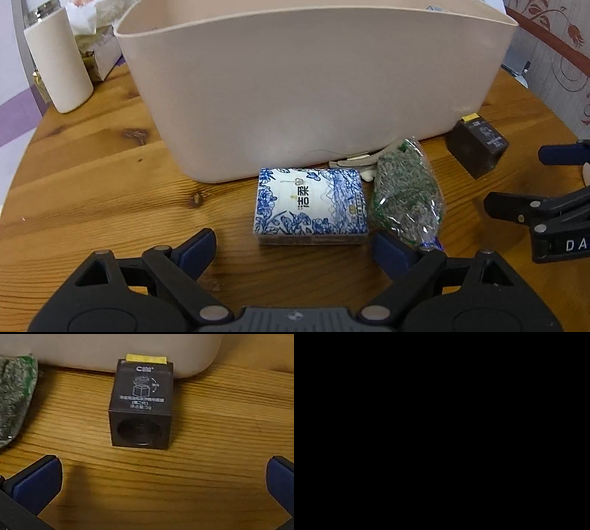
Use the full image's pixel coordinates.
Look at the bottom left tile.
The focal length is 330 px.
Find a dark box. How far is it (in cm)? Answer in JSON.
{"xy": [141, 404], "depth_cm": 16.6}
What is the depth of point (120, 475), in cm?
17.3
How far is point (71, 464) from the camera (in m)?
0.175
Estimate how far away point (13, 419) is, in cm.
16.9
